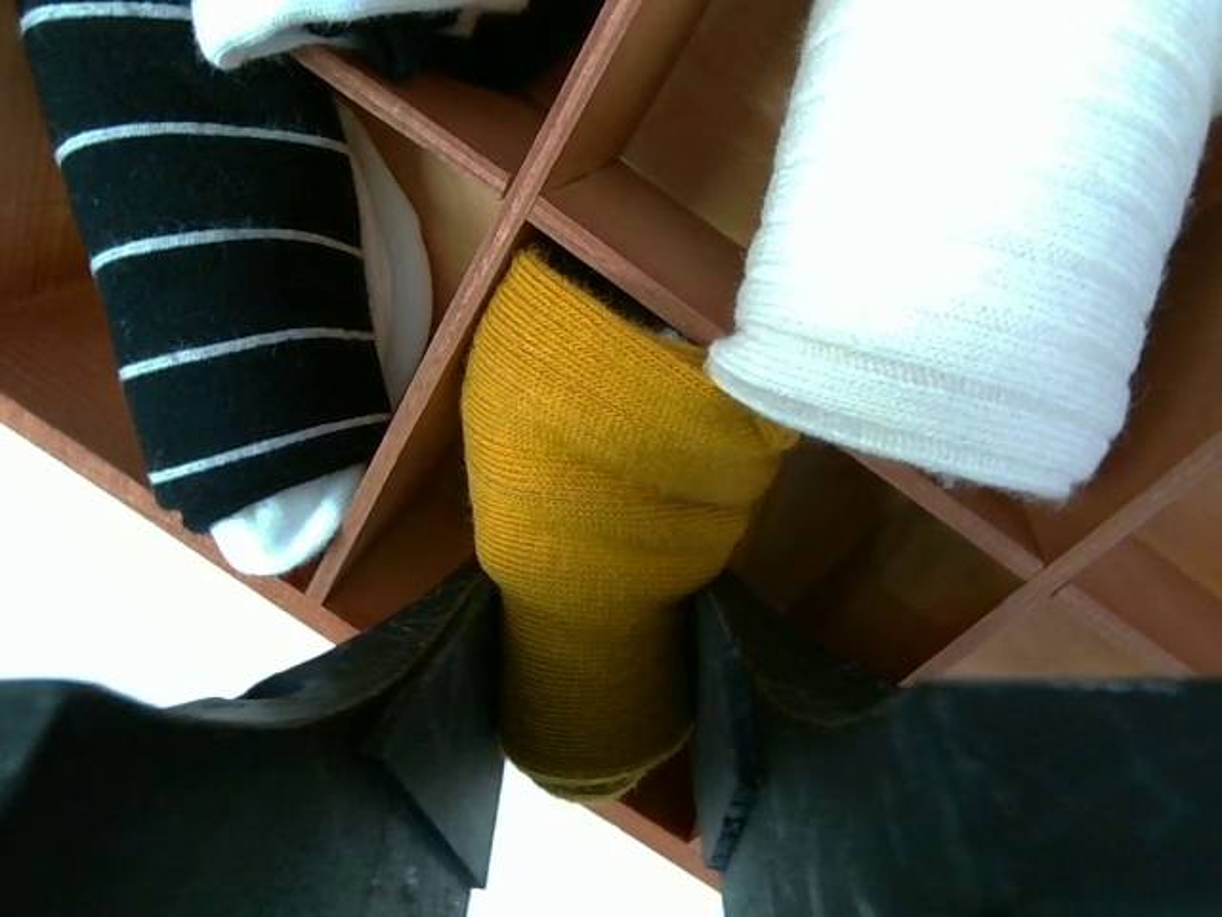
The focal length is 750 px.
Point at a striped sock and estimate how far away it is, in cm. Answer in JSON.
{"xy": [210, 180], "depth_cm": 11.6}
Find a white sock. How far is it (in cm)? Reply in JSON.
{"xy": [287, 530], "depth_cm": 13.0}
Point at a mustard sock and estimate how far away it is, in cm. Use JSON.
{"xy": [617, 472], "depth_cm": 10.3}
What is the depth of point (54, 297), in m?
0.151
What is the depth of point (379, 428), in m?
0.138
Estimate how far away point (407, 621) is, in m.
0.097
